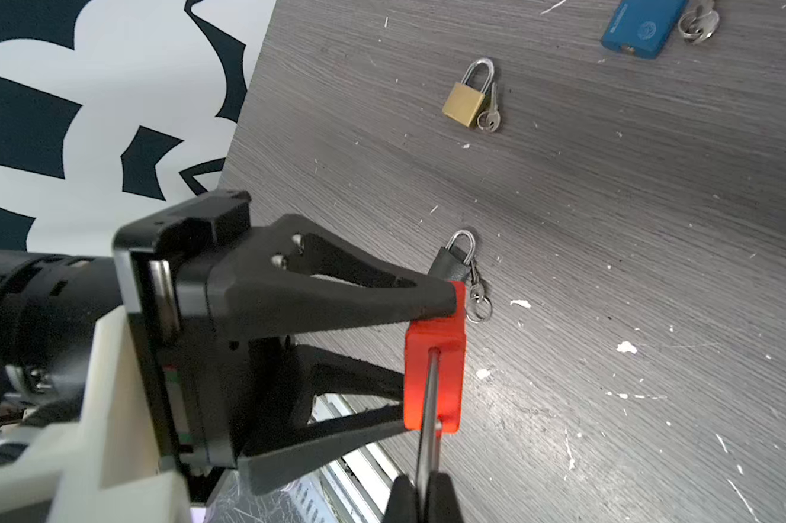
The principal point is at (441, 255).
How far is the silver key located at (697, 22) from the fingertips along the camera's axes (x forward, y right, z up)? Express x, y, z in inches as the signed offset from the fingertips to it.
(5.8, 6.7, 7.5)
